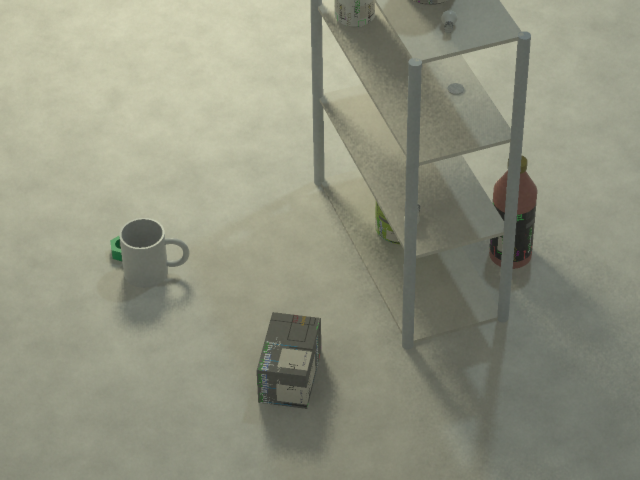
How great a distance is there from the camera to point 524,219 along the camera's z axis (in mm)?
2981

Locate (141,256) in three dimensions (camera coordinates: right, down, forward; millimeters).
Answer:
(-276, 25, 2985)

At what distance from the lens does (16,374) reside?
2.906 metres

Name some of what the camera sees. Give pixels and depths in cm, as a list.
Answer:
- box (289, 360): 282.2 cm
- bulb (449, 20): 258.9 cm

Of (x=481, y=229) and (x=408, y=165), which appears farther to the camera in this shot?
(x=481, y=229)

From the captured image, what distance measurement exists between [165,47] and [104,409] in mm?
854

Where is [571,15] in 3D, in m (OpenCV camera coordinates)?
(0.458, -0.408, 3.516)

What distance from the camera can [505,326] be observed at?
9.723 feet

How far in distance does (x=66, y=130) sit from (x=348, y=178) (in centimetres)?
50.0

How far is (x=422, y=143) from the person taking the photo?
2712 mm

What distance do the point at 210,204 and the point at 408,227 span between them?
516 millimetres

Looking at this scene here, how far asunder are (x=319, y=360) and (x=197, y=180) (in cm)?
45.3

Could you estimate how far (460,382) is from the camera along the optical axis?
2883 millimetres

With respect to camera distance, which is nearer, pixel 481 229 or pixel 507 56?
pixel 481 229

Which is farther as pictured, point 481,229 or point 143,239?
point 143,239

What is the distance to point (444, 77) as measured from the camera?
9.235 feet

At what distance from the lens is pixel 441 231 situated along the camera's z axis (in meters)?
2.845

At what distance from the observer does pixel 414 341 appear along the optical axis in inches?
115.69
